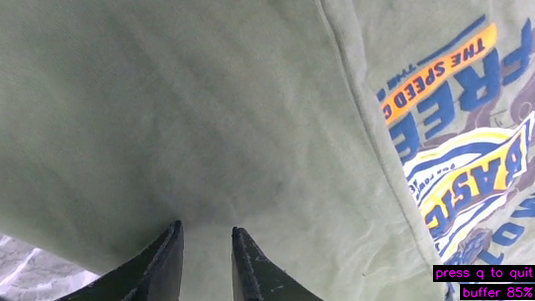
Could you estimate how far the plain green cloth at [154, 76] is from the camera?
Roughly 4.6 inches.
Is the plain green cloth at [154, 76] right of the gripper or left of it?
My answer: left.
